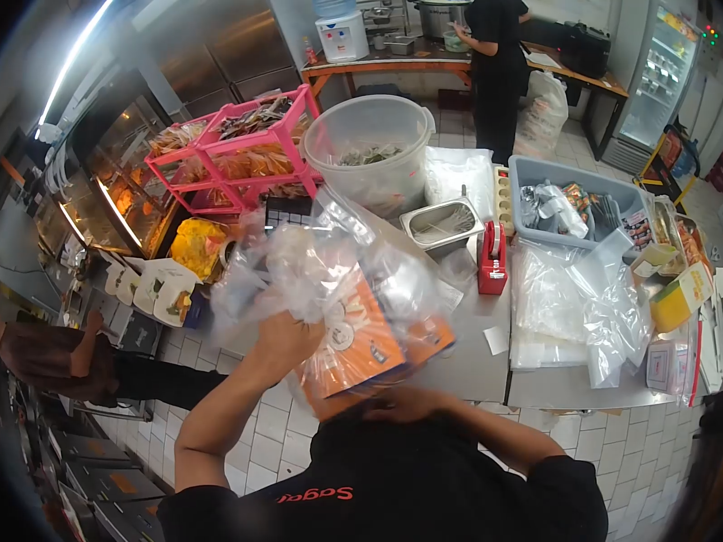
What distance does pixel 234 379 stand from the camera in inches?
11.38

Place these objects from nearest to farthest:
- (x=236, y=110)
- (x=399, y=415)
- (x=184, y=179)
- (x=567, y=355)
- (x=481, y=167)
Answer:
(x=399, y=415) < (x=567, y=355) < (x=236, y=110) < (x=481, y=167) < (x=184, y=179)

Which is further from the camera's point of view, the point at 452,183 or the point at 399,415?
the point at 452,183

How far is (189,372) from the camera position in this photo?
5.650 feet

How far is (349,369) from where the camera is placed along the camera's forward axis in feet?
0.971

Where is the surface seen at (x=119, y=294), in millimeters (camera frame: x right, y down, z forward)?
(-1121, 114, 918)

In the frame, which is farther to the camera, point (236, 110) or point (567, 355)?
point (236, 110)

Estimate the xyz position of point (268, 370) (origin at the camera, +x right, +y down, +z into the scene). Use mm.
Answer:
(-104, 110, 283)

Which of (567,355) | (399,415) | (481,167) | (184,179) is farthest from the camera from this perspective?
(184,179)

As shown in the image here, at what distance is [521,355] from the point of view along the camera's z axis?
0.509m

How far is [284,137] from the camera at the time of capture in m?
0.535

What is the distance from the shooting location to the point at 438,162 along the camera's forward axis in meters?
0.789

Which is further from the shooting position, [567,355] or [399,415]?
[567,355]

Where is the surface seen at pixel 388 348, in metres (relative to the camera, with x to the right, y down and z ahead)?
(0.028, 0.084, 0.293)

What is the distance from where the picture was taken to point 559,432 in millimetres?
991

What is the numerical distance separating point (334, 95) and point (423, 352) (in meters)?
2.354

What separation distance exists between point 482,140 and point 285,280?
1.870m

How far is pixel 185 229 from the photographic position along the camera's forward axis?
819 millimetres

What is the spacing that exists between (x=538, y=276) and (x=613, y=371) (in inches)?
12.97

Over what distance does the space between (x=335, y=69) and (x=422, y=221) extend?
4.890ft

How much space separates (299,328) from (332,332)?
5.8 centimetres

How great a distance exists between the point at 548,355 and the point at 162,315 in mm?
1174

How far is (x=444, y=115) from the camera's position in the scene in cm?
215.7
